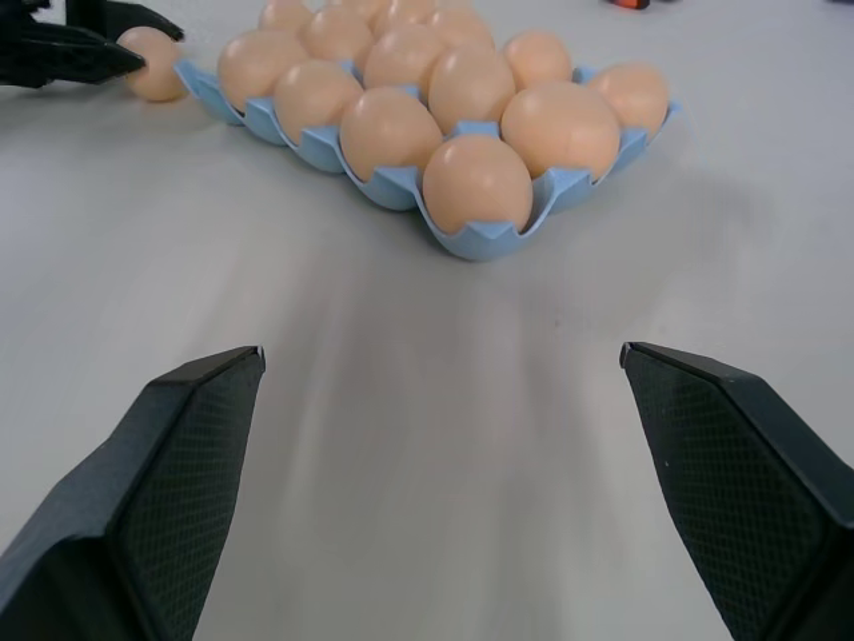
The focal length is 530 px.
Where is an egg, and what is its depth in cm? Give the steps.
Pixel: (555, 123)
Endpoints: (502, 128), (619, 131)
Span in pixels = √((619 - 502)² + (131 - 128)²) = 117 px
Real span ≈ 4.7 cm
Depth = focal length · real span / span in pixels = 530 · 4.7 / 117 = 21.3 cm
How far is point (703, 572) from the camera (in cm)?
7.6
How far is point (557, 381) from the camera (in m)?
0.17
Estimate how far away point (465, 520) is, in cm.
13.9
